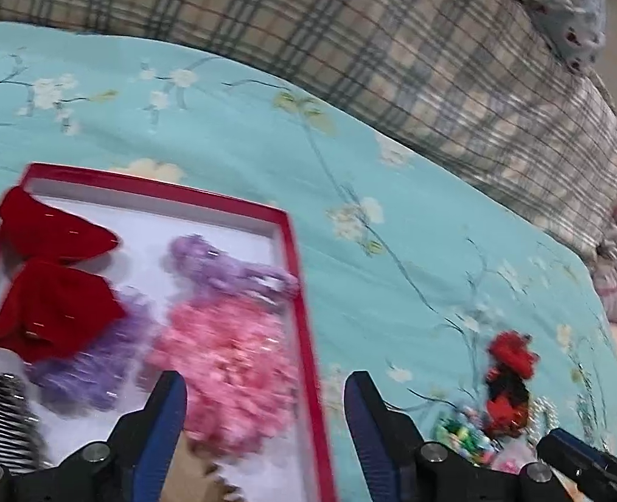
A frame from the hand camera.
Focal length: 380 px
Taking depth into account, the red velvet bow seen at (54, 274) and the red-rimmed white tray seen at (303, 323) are 0.161 m apart.
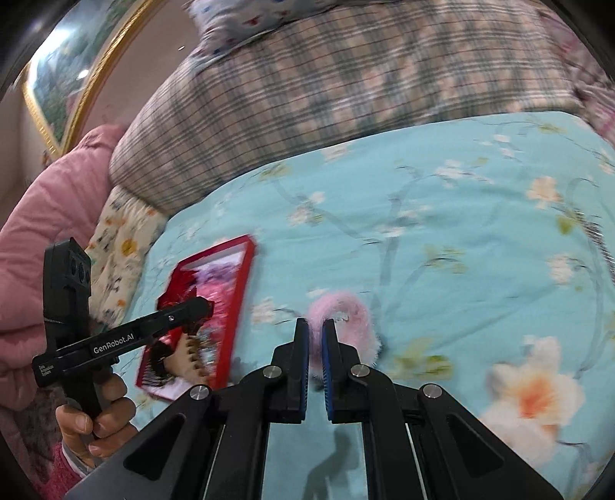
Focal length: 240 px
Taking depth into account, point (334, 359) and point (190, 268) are 0.469 m apart.
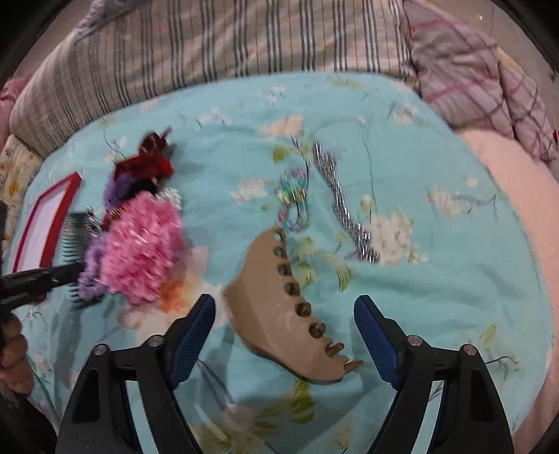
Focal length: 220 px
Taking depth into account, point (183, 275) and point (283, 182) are 0.128 m apart.
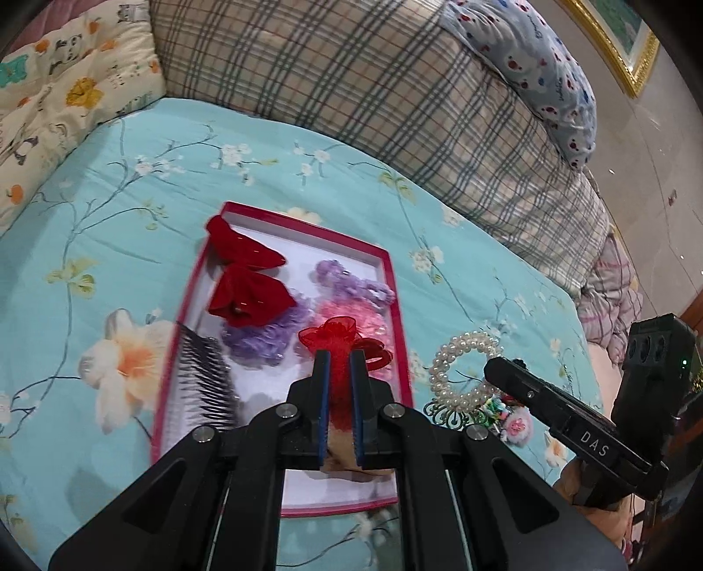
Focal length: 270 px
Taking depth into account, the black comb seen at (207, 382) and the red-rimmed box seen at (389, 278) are 0.232 m apart.
